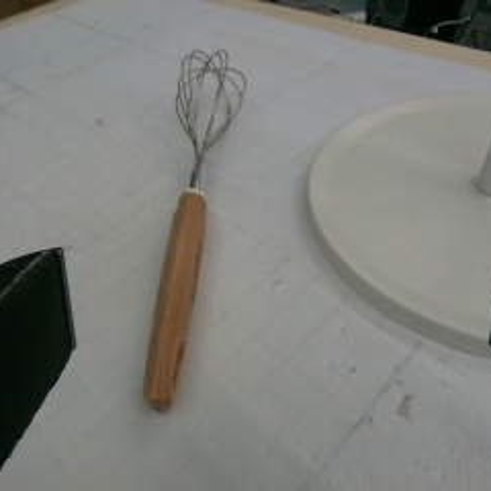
Prompt: Give me the signed offset of the whisk from the camera along each of the axes x right, y down, z forward, in inches.
Response: (-0.8, -5.1, 14.9)

Prompt: quick one: x, y, z of the handle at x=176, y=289 from the camera in inches? axes x right, y down, z forward.
Response: (-1.0, 0.8, 8.1)

